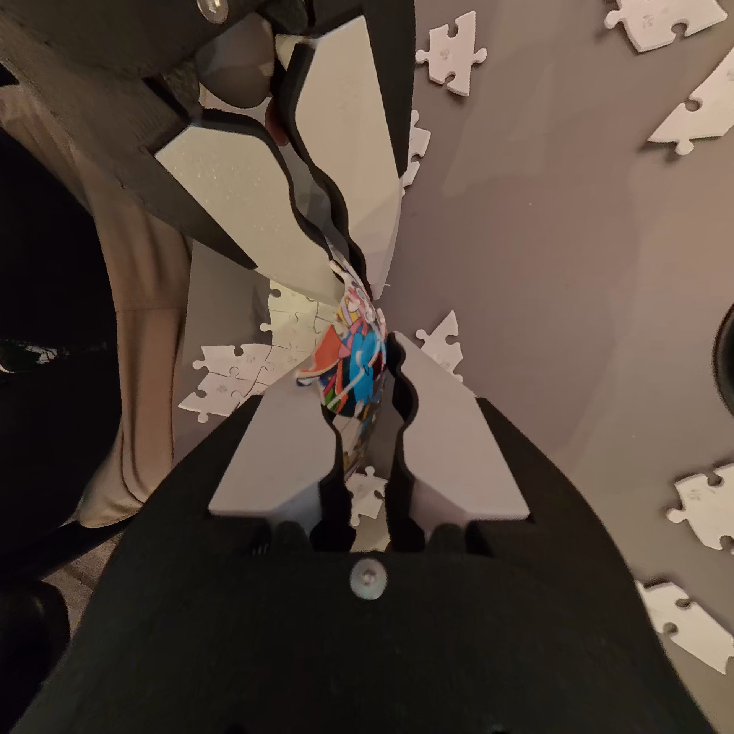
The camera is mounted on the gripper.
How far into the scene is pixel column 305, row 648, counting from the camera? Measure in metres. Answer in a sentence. The camera is separated from pixel column 305, row 648 by 0.042 m.
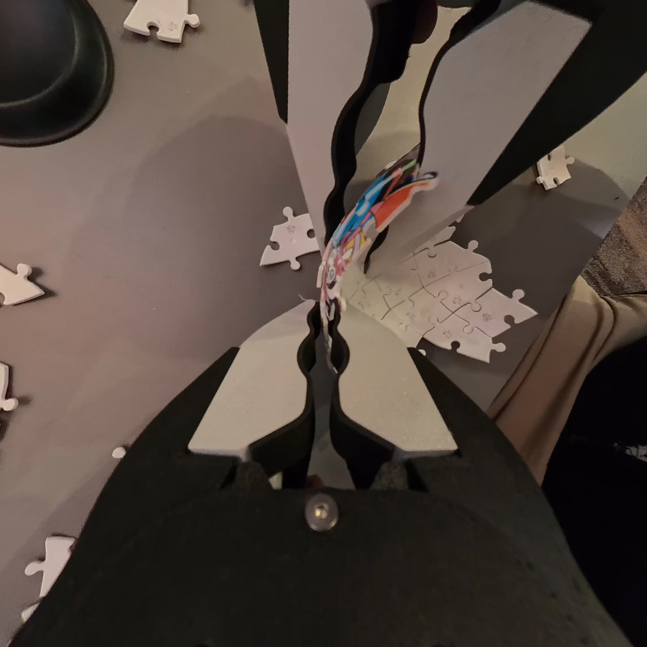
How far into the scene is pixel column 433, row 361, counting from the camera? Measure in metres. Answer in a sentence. The camera is separated from pixel column 433, row 361 by 0.197 m.
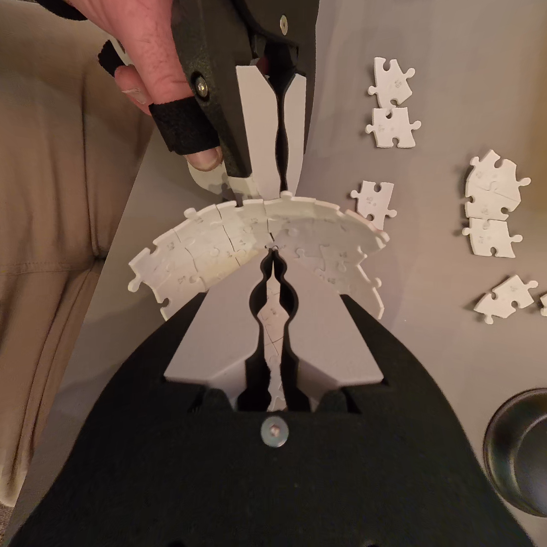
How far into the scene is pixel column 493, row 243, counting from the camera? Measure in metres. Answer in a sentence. The camera is separated from pixel column 493, row 243 by 0.168 m.
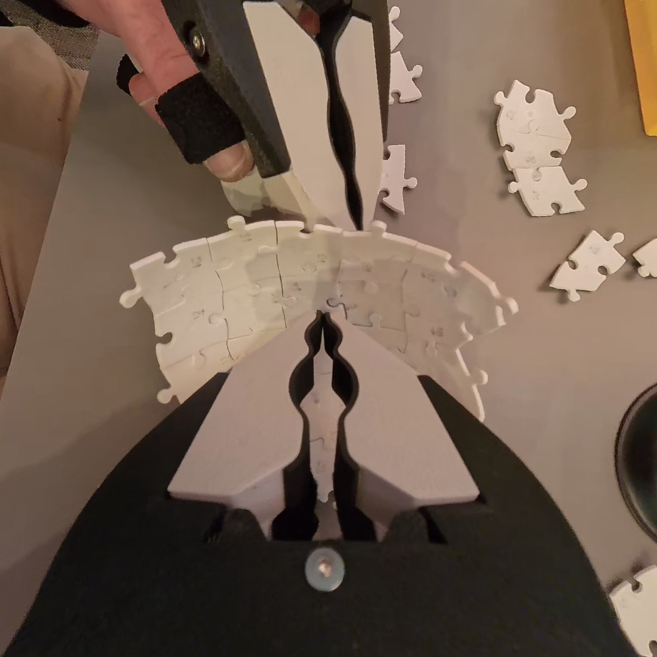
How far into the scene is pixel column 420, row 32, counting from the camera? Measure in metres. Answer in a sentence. The camera is separated from pixel column 420, row 32 by 0.201 m.
